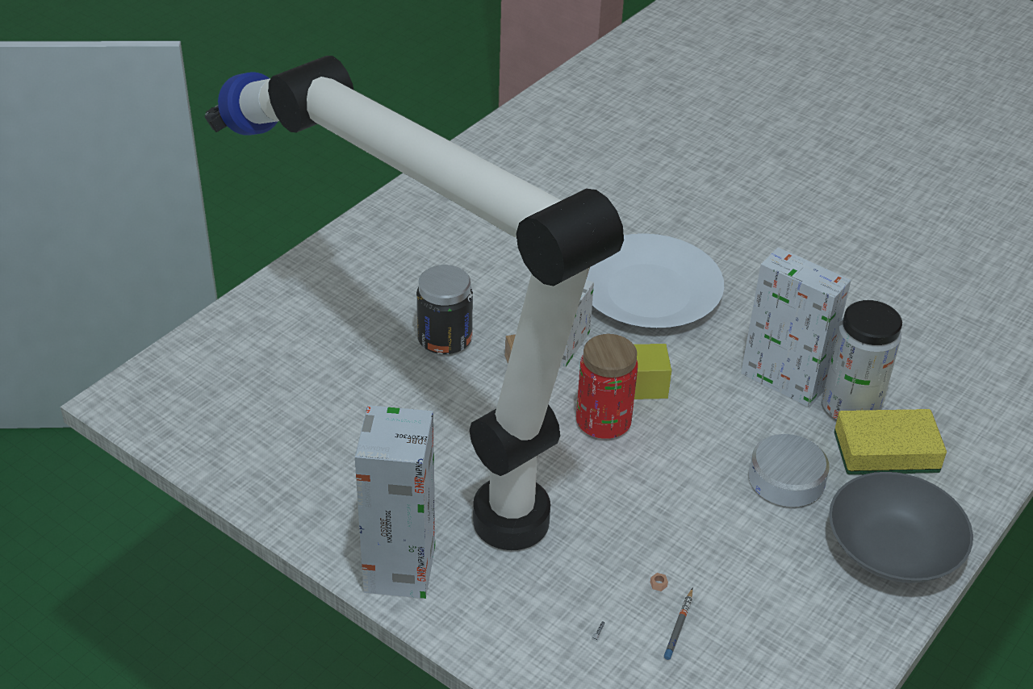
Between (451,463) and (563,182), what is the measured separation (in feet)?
1.82

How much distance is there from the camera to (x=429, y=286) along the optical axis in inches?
67.55

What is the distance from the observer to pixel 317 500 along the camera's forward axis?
1589mm

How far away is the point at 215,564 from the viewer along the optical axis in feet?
7.92

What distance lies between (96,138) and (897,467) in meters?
1.30

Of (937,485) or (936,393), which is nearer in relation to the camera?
(937,485)

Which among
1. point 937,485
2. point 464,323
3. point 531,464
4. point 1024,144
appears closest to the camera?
point 531,464

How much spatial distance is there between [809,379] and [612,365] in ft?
0.83

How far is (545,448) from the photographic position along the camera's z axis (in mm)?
1476

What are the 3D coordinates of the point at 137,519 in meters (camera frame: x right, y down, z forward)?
(-0.644, 0.298, 2.480)

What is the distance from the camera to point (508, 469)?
145.1 cm

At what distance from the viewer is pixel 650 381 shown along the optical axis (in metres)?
1.70

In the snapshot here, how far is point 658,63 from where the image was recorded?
2277 millimetres

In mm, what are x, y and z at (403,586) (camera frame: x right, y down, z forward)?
(-114, 247, 1484)

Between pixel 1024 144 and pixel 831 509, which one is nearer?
pixel 831 509

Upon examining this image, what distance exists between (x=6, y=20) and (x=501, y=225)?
279.7 centimetres

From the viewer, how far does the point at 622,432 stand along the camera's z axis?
65.60 inches
